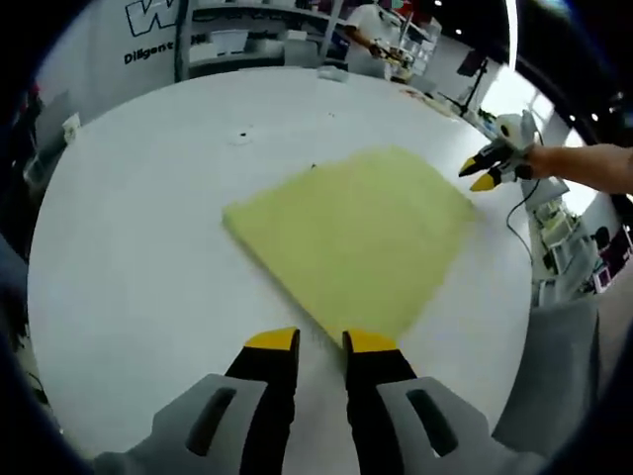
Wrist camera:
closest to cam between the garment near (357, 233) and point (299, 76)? In this photo, of the garment near (357, 233) and point (299, 76), the one closer to the camera is the garment near (357, 233).
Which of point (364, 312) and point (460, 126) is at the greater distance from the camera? Of the pair point (364, 312) and point (460, 126), the one farther out is point (460, 126).
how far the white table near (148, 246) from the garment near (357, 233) The distance of the white table near (148, 246) from the garment near (357, 233) is about 0.229 metres.
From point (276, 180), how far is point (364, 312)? The vector from point (276, 180) to point (364, 312) has a length of 0.186 metres.
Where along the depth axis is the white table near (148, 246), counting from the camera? From where the picture was taken, the white table near (148, 246) is about 0.164 metres away.
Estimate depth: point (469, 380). The camera sees point (469, 380) at a depth of 0.150 metres.
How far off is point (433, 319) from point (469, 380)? The Euclidean distance from point (469, 380) to point (433, 319) measures 0.098 metres.
